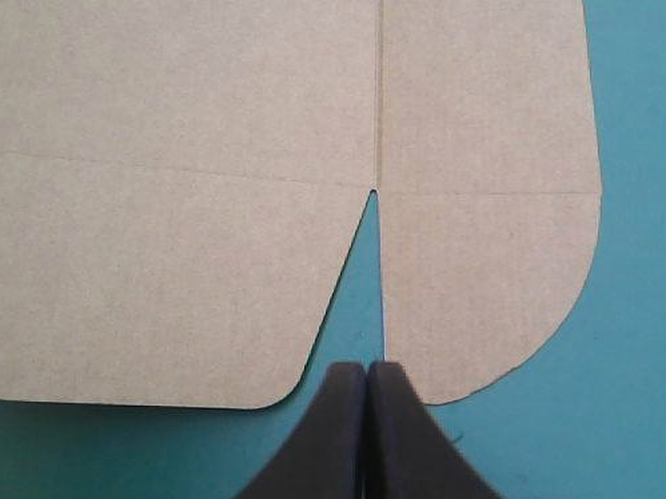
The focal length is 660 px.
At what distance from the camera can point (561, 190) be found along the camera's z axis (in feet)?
0.944

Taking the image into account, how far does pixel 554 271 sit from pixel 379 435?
202 mm

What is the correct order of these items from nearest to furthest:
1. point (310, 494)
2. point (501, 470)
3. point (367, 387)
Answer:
point (310, 494), point (367, 387), point (501, 470)

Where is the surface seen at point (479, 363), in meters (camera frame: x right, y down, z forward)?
(0.059, 0.046, 0.264)

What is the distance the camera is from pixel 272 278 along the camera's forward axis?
263mm

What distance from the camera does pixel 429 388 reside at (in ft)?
0.841

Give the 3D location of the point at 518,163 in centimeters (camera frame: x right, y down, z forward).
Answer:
(8.3, -3.9, 29.3)

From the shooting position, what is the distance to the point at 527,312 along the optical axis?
0.270 meters

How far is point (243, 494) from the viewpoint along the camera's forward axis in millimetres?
78

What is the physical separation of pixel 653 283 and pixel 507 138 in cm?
8.8

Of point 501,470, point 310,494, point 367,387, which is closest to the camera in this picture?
point 310,494

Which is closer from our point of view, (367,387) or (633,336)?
(367,387)

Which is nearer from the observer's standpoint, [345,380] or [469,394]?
[345,380]

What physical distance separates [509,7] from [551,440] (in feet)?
0.669

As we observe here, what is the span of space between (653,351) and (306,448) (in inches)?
8.54

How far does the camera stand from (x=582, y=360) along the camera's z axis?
0.859 ft

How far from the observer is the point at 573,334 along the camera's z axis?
266 mm

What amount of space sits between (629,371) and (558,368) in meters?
0.027

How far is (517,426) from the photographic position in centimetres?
25.6

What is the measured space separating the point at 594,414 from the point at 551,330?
3.5 centimetres

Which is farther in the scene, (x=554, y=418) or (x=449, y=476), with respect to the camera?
(x=554, y=418)

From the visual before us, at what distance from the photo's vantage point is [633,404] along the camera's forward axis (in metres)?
0.255

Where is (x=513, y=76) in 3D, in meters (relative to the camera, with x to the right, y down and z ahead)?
(0.085, -0.082, 0.308)
